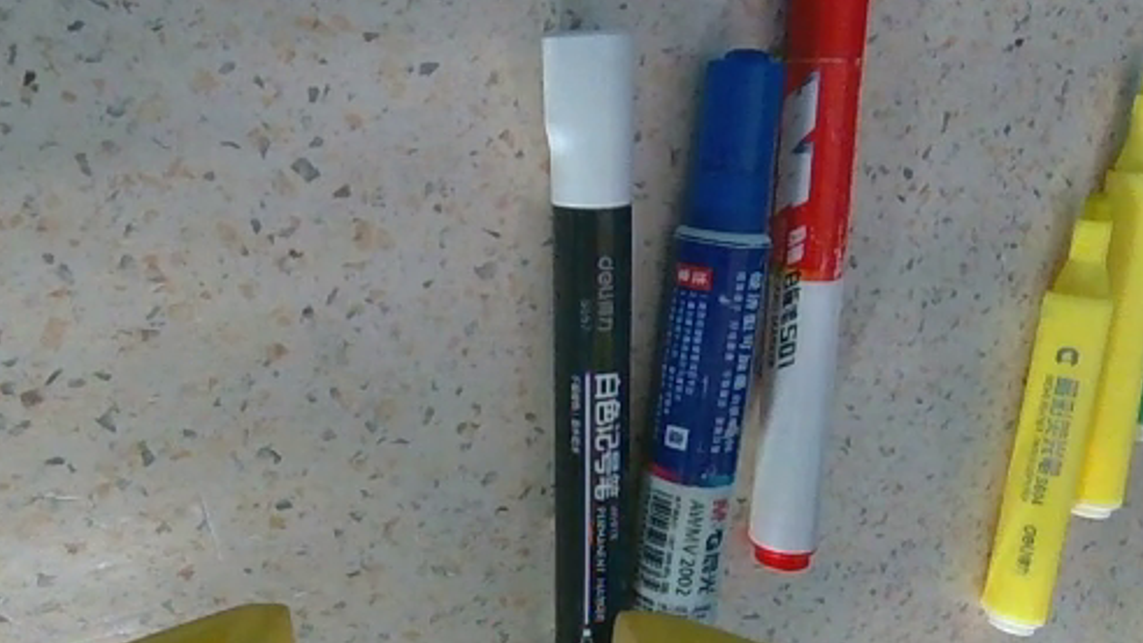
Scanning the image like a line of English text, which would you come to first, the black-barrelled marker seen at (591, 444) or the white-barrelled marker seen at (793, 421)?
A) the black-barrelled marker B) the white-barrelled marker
A) the black-barrelled marker
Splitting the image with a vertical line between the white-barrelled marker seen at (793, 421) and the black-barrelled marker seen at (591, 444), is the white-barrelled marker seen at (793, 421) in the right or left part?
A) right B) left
A) right
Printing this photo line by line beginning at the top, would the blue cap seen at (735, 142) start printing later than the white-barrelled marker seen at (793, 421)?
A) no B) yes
A) no
